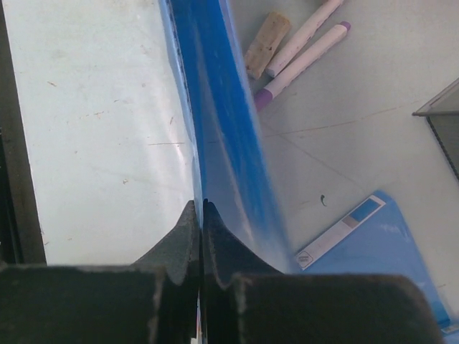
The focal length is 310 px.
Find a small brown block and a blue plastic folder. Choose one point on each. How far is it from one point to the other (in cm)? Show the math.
Small brown block: at (274, 30), depth ≈ 24.9 cm
Blue plastic folder: at (367, 245), depth ≈ 29.2 cm
Difference in the image plane ≈ 20.9 cm
Depth difference = 29.2 - 24.9 = 4.3 cm
Total distance = √(difference in the image plane² + depth difference²) = √(20.9² + 4.3²) = 21.3 cm
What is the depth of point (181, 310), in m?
0.05
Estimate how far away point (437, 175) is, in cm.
31.4
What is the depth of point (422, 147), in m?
0.31
